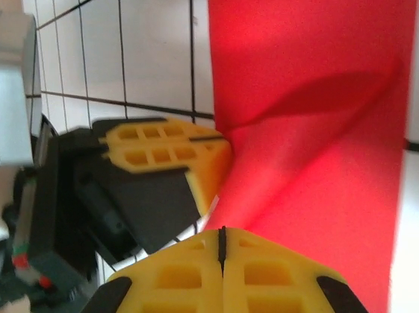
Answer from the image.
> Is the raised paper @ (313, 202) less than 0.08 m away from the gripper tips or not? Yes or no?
yes
